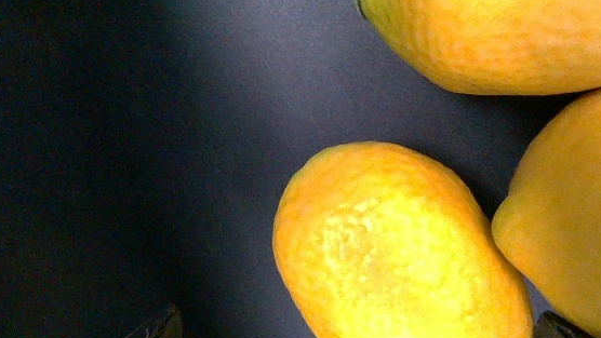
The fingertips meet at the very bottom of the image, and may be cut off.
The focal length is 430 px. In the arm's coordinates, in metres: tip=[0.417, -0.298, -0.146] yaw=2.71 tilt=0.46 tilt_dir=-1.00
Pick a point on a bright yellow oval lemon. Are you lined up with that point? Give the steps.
Bright yellow oval lemon: pixel (403, 276)
Going straight down, the gripper lands at: (357, 322)
Offset right in the image ≈ 0.010 m
Offset up in the image ≈ 0.012 m
Image right, in the arm's axes = (cos(yaw), sin(yaw)) = (cos(2.71), sin(2.71)) = (-0.908, 0.418)
Image up, in the arm's axes = (-sin(yaw), cos(yaw)) = (-0.418, -0.908)
Move = offset right × image right + offset up × image up = 0.010 × (-0.908, 0.418) + 0.012 × (-0.418, -0.908) = (-0.014, -0.007) m
Target = tip + move = (0.417, -0.298) + (-0.014, -0.007) = (0.403, -0.305) m
Length of the move = √((-0.014)² + (-0.007)²) = 0.016 m
Lined up (within 0.02 m)? 0.016 < 0.02, so yes
